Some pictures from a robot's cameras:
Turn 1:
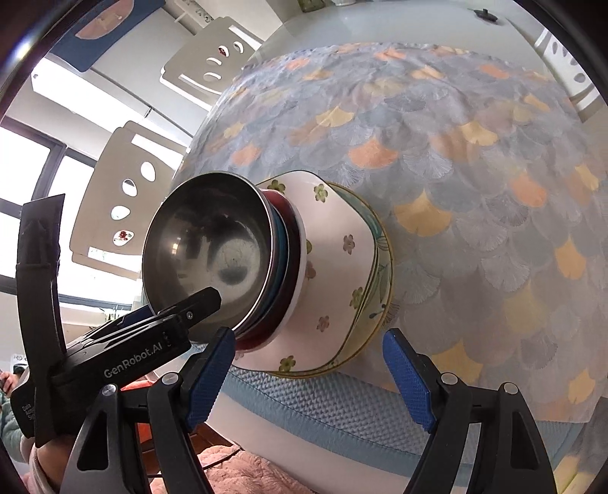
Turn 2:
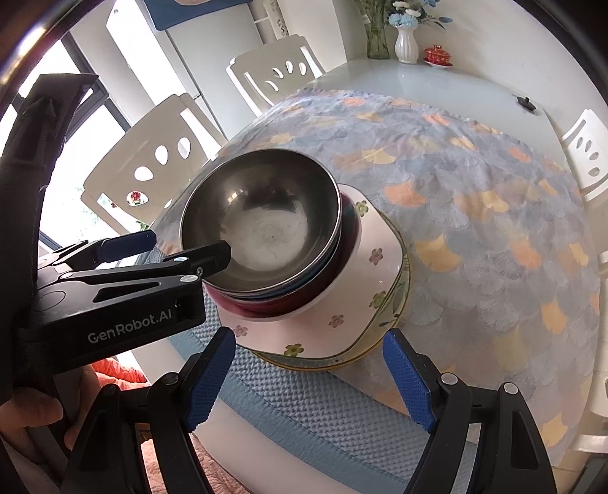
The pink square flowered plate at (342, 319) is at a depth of 20.2 cm.
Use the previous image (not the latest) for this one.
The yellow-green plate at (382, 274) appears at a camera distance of 18.7 cm.
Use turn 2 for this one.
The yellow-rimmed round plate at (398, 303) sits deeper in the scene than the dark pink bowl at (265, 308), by 4.8 cm.
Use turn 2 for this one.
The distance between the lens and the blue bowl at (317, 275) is 14.0 cm.
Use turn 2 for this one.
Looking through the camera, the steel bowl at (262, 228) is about 19.3 cm away.
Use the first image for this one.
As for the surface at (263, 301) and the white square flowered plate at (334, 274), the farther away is the white square flowered plate at (334, 274).
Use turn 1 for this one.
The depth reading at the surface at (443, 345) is 17.6 cm.
